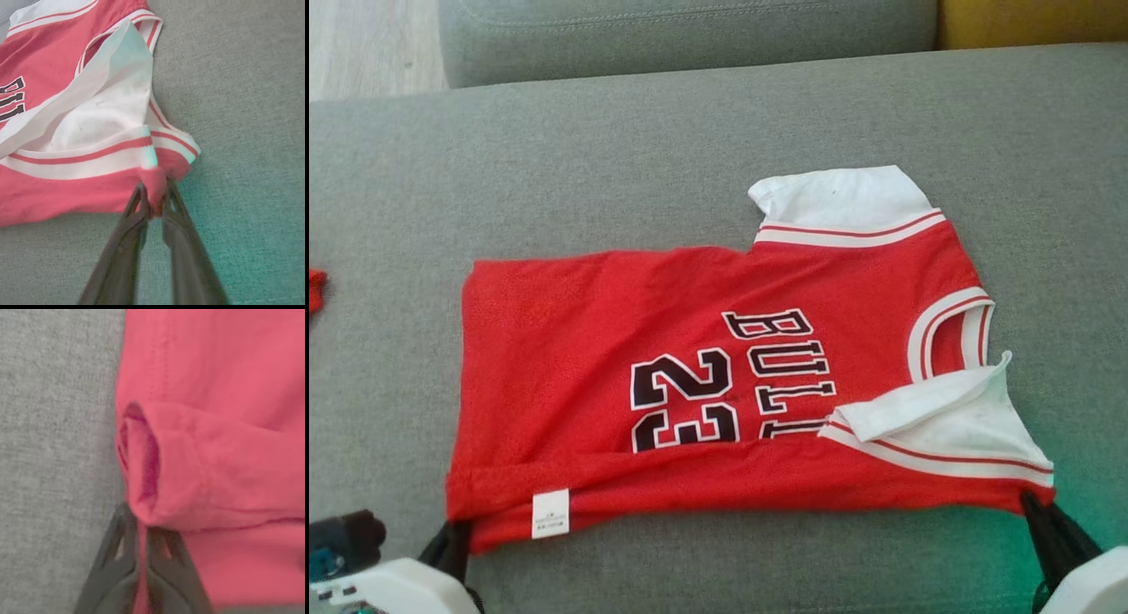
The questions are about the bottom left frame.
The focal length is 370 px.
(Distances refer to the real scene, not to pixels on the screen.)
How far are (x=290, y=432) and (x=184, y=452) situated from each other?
53 mm

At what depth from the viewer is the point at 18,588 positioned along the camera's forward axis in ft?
0.341

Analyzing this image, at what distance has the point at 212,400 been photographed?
0.129 metres

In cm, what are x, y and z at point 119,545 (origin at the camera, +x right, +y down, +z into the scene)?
(-0.8, 2.0, 8.6)

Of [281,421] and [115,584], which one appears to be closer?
[115,584]

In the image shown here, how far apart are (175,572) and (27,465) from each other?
0.199 ft

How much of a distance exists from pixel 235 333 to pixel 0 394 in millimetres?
89

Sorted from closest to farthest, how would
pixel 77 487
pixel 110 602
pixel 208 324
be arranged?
pixel 110 602
pixel 77 487
pixel 208 324

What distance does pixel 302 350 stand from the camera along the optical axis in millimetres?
143

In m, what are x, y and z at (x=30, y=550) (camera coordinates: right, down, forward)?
(-0.037, 0.027, 0.107)

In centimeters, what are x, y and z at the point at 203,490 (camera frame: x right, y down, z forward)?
(1.4, 0.8, 10.4)

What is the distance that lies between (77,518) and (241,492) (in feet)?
0.168

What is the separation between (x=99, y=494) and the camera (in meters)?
0.117

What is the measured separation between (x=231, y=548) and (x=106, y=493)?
4.3cm

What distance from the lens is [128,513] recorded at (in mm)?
95

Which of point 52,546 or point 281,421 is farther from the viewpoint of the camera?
point 281,421

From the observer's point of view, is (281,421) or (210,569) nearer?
(210,569)

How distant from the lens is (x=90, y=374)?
128mm

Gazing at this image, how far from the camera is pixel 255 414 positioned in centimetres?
12.9

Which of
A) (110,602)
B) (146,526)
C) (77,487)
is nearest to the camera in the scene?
(110,602)

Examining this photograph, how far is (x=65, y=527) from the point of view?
0.112m

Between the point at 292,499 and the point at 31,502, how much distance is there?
82 mm

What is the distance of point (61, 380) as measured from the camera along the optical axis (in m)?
0.125
